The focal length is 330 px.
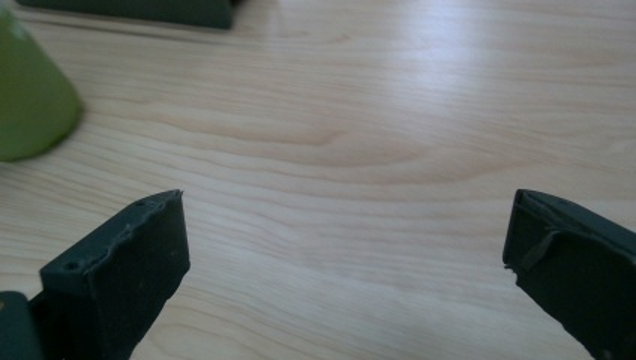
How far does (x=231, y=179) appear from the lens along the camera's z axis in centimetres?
18.2

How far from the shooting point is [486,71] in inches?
8.55

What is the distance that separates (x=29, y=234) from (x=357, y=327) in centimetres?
17.5

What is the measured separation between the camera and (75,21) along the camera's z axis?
28.7 centimetres

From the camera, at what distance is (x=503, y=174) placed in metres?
0.17

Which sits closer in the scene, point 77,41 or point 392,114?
point 392,114

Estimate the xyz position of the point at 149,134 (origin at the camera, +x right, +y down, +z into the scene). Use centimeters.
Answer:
(-10.6, -2.9, 20.5)

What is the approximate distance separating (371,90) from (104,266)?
18.8 cm

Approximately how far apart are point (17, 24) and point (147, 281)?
0.20 meters

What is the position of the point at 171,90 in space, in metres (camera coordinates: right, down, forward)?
(-0.102, -0.062, 0.227)

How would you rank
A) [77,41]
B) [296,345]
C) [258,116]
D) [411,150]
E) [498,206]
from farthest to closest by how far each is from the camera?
[77,41] > [258,116] > [411,150] > [498,206] > [296,345]

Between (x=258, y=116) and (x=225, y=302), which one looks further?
(x=258, y=116)

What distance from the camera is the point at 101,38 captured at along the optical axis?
0.27 metres

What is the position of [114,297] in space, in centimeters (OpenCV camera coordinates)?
(-3.8, 2.2, 6.0)

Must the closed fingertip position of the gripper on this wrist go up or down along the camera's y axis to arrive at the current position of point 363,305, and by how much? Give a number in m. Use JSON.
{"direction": "down", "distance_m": 0.048}

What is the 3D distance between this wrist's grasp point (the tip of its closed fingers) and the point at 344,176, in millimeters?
67

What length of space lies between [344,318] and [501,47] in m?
0.21

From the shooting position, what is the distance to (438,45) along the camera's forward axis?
0.23 m

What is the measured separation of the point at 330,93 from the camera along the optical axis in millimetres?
215

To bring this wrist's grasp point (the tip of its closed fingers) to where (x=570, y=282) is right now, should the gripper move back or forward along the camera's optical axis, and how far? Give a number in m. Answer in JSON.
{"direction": "back", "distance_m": 0.044}

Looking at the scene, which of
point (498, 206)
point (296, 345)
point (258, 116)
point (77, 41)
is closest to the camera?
point (296, 345)

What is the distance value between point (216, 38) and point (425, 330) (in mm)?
249

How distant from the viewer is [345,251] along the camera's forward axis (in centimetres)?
15.5

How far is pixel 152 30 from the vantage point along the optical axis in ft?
0.89

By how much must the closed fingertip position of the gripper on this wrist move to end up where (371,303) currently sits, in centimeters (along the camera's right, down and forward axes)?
(1.5, 4.7, 2.9)

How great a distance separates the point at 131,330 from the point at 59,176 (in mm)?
173
